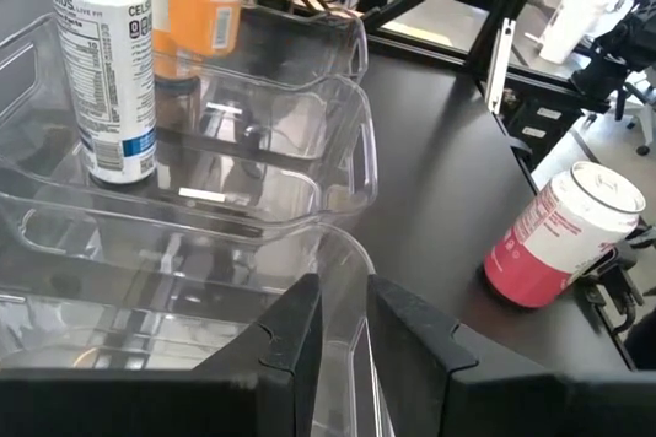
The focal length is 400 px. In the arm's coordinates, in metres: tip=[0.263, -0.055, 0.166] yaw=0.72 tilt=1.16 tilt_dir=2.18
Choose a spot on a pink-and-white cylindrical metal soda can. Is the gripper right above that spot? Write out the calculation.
Pink-and-white cylindrical metal soda can: pixel (580, 216)
Going straight down, the gripper lands: below the picture
Gap right in the picture ~ 0.196 m
Gap up in the picture ~ 0.138 m
Picture right, in the arm's axes = (cos(yaw), sin(yaw)) = (cos(0.72), sin(0.72)) = (0.752, 0.659)
Picture up, in the arm's axes = (-sin(yaw), cos(yaw)) = (-0.659, 0.752)
Move = gap right * picture right + gap up * picture up = 0.196 * (0.752, 0.659) + 0.138 * (-0.659, 0.752) = (0.056, 0.233) m
Target = tip + move = (0.263, -0.055) + (0.056, 0.233) = (0.319, 0.178) m
Length of the move = sqrt(0.056**2 + 0.233**2) = 0.240 m
Lined up (within 0.02 m)? 0.240 >= 0.02, so no
